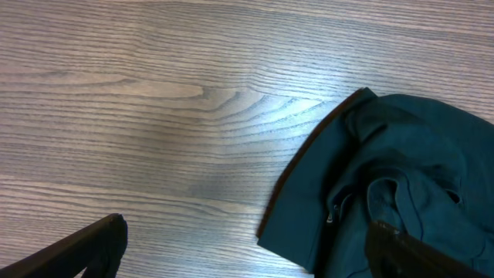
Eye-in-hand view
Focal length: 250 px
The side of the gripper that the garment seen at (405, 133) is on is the right.
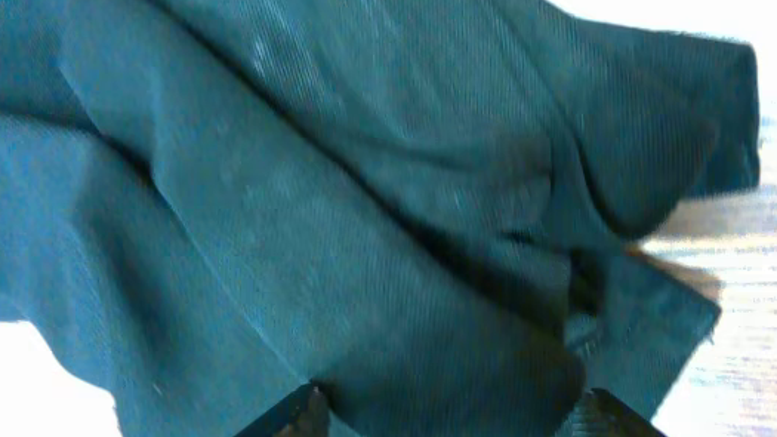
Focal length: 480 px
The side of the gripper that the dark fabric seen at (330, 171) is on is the left.
